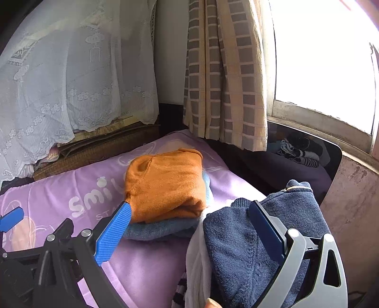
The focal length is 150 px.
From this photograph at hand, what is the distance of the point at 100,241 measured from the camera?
0.206ft

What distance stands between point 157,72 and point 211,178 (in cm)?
66.0

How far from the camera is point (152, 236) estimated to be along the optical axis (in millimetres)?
225

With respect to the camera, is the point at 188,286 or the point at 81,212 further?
the point at 81,212

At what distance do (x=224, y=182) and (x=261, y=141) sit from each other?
0.153m

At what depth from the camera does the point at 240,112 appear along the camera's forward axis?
0.381 metres

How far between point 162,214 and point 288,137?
671mm

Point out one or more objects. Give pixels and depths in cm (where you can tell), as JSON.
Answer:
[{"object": "folded orange garment", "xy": [165, 182], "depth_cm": 25.6}, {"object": "white garment", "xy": [196, 267], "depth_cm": 14.9}, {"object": "bright window", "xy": [319, 59]}, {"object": "navy knit sweater", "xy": [255, 241], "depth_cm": 13.4}, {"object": "checked curtain", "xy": [225, 71], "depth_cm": 35.9}]

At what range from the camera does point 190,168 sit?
11.13 inches

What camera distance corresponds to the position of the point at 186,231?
242 mm

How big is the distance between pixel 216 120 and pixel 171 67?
42.7 cm

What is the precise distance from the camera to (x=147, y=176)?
27.2 cm

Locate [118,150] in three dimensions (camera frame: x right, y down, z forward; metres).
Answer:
(-0.339, -0.053, 0.638)

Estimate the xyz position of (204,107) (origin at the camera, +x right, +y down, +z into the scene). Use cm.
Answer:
(4.5, -17.1, 44.0)

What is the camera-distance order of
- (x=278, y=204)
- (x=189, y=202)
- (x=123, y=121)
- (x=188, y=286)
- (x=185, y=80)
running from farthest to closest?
1. (x=123, y=121)
2. (x=185, y=80)
3. (x=189, y=202)
4. (x=278, y=204)
5. (x=188, y=286)

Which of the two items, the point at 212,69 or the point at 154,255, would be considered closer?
the point at 154,255

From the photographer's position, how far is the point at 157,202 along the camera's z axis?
0.218m

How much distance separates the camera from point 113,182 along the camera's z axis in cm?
37.7
